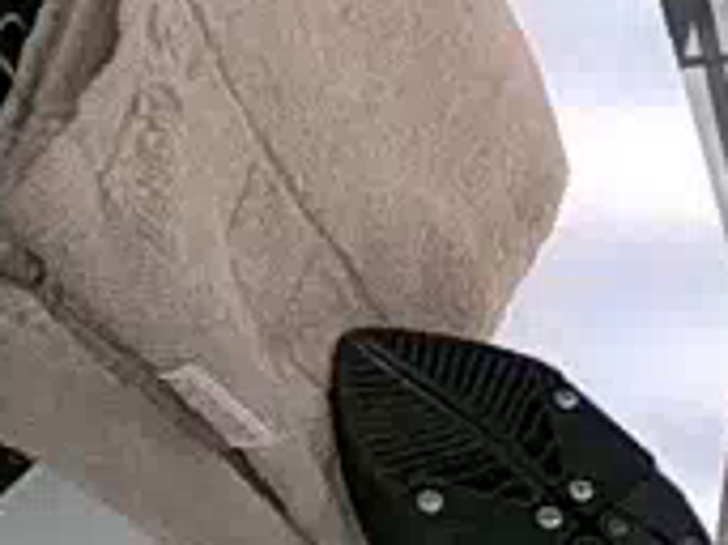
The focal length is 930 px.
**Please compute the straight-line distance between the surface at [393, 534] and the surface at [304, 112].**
About 0.10 m apart.

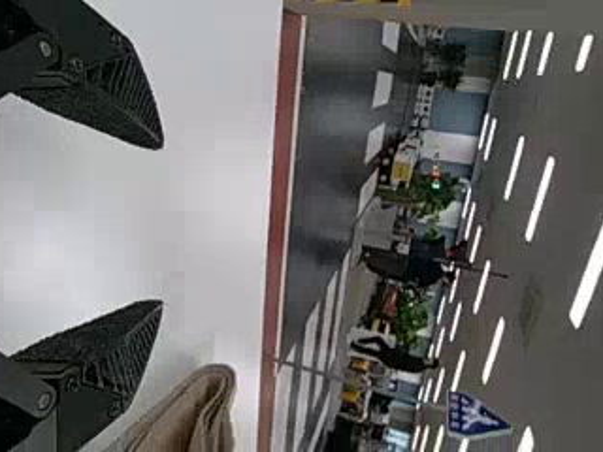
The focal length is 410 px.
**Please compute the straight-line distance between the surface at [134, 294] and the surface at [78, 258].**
About 0.08 m apart.

